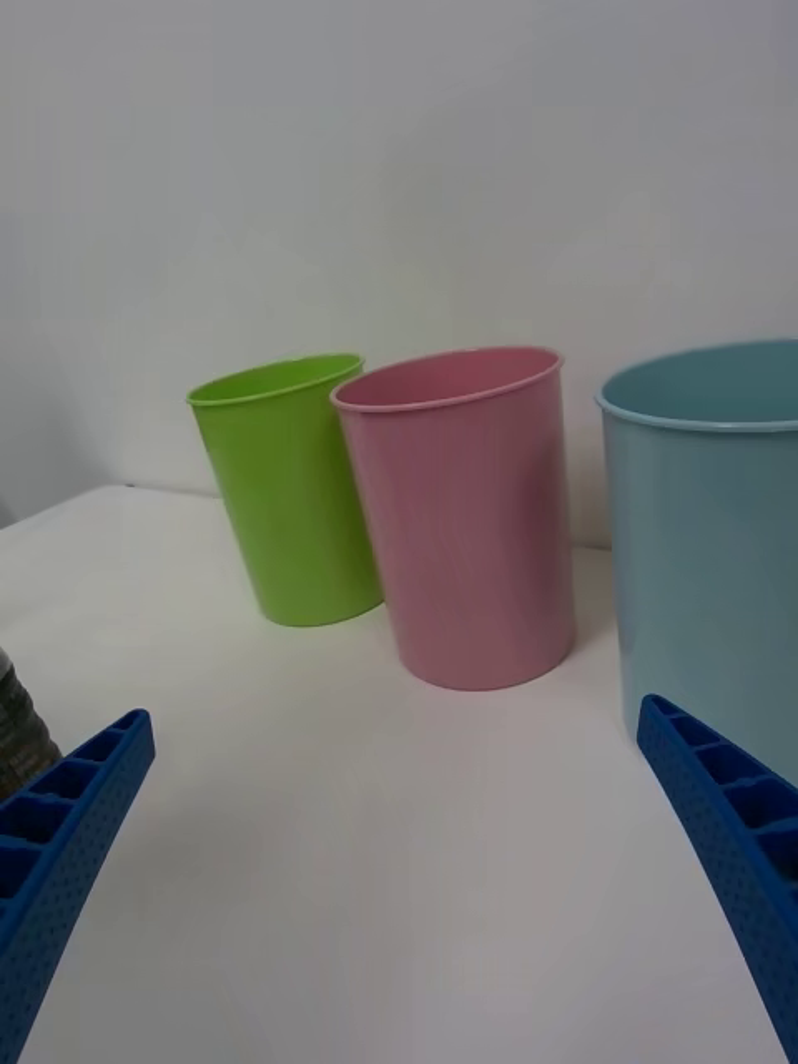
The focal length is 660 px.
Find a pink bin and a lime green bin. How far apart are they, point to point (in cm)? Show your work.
Pink bin: at (469, 517), depth ≈ 42.4 cm
Lime green bin: at (298, 486), depth ≈ 55.3 cm
Gap across the image ≈ 13.2 cm
Depth gap = 55.3 − 42.4 = 12.9 cm
Total distance = √(gap across the image² + depth gap²) = √(13.2² + 12.9²) = 18.5 cm
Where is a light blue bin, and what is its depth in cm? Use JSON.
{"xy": [710, 531], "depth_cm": 29.6}
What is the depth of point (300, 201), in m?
0.688
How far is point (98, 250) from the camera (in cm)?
92.0
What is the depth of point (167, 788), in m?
0.451
